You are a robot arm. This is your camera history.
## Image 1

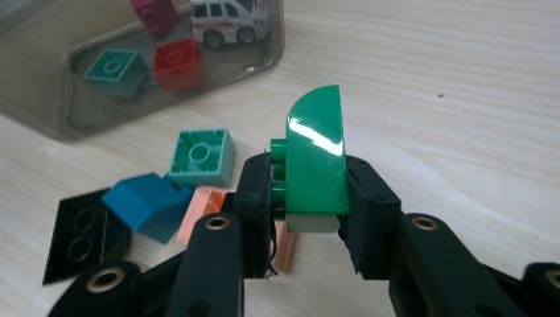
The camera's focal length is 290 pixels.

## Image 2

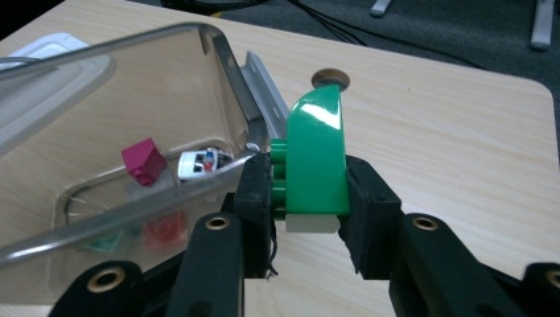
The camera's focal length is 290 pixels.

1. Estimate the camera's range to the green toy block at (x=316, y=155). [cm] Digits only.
9
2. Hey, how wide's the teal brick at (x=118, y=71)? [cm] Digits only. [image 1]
3
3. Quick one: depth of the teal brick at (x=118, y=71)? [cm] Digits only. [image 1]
18
